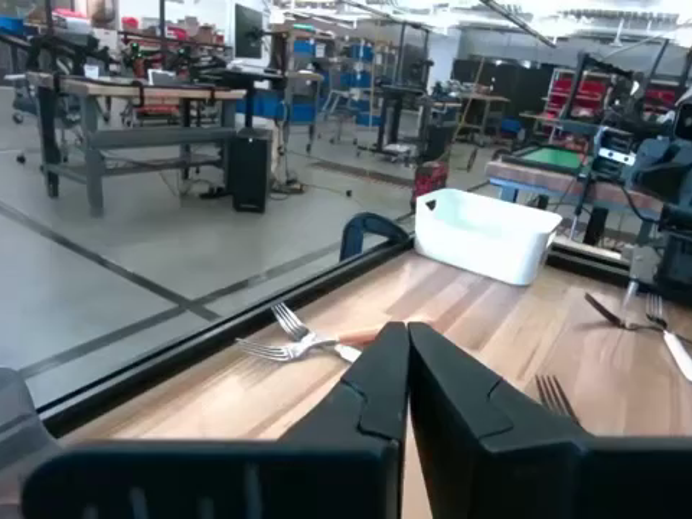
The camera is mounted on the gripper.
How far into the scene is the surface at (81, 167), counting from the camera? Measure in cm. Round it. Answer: Approximately 360 centimeters.
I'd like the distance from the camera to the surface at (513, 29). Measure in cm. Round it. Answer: Approximately 455 centimeters.
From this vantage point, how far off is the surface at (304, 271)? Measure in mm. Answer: Approximately 2873 millimeters.
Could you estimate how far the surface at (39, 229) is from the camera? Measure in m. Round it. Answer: Approximately 3.02 meters.
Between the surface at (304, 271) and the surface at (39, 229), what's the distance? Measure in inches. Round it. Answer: Approximately 68 inches.
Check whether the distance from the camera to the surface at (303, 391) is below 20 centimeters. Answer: No.
